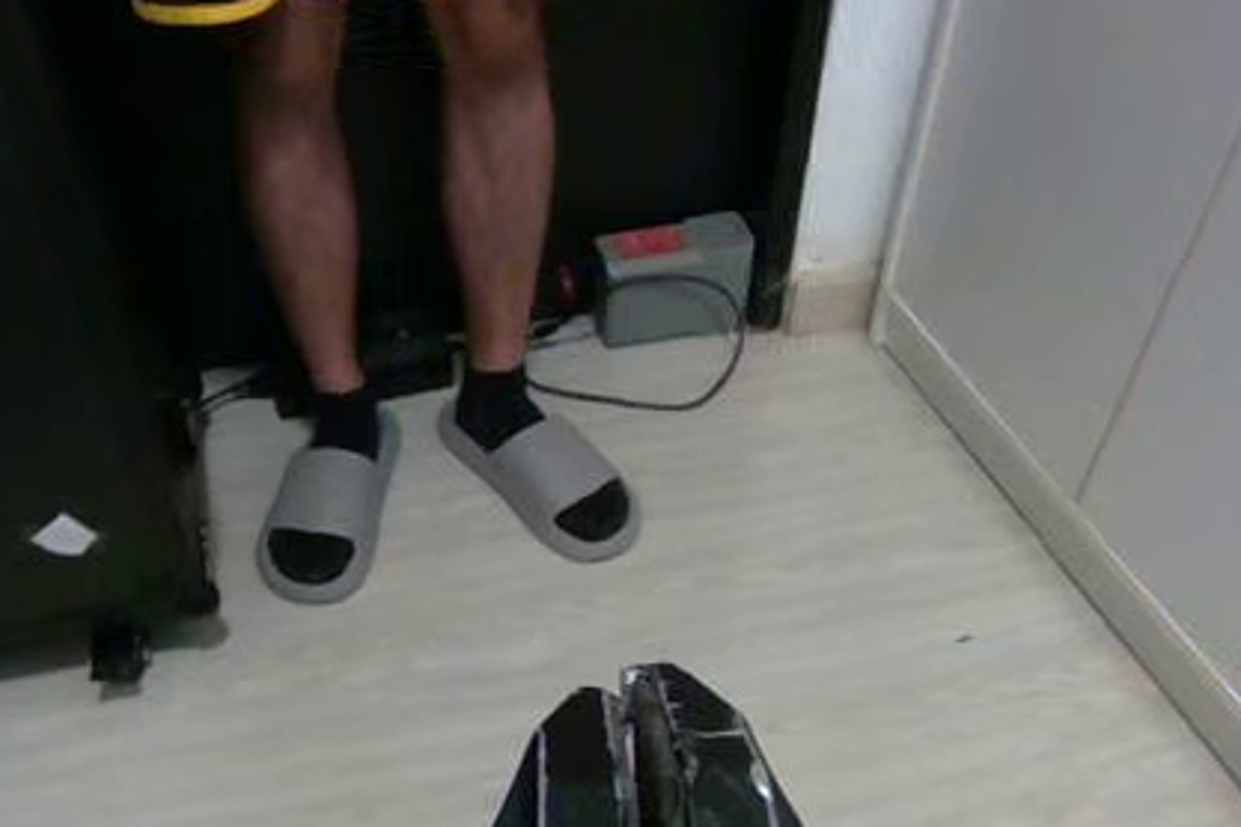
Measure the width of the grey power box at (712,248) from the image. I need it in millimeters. 160 millimeters
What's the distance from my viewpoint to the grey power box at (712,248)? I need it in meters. 1.302 meters
